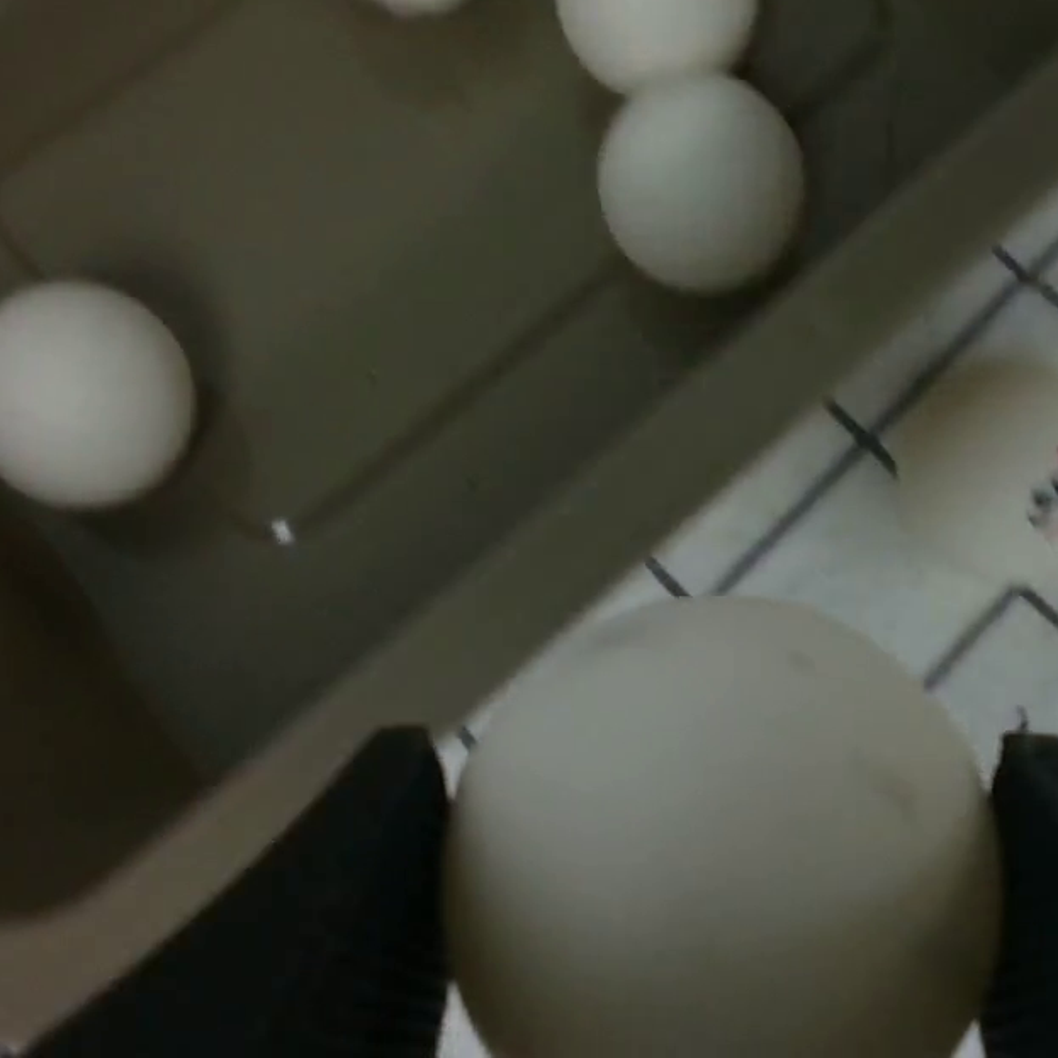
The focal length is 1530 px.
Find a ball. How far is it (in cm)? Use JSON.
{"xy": [727, 877], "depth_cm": 9.4}
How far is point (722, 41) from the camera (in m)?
0.294
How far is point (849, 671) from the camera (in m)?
0.106
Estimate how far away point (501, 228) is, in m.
0.311
